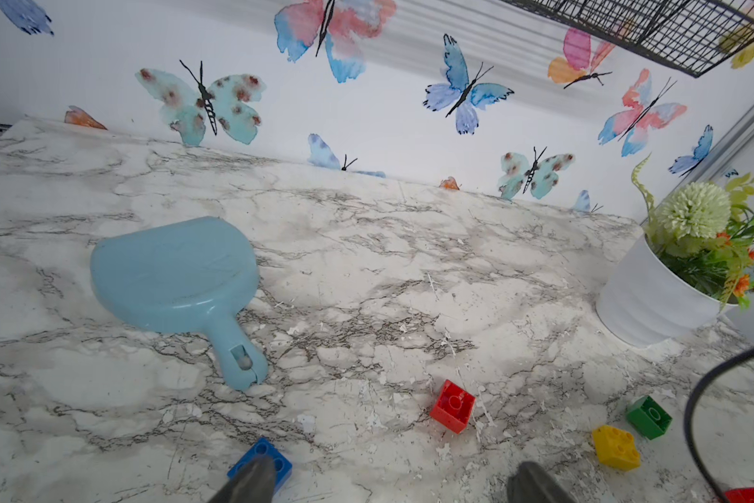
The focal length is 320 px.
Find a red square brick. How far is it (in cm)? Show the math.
Position in the image: (453, 406)
Edge pixels: (444, 425), (463, 389)
Size in the image = sqrt((463 - 444)^2 + (425 - 389)^2) = 41 px
Real size ≈ 3.7 cm
Distance = focal length * real size / size in the image = 320 * 3.7 / 41 = 28.9 cm
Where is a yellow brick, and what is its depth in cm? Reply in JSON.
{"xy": [616, 447], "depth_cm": 31.7}
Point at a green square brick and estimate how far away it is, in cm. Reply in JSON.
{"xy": [648, 416], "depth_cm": 35.0}
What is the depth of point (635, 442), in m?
0.35
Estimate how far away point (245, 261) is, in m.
0.33
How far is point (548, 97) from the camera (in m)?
0.51
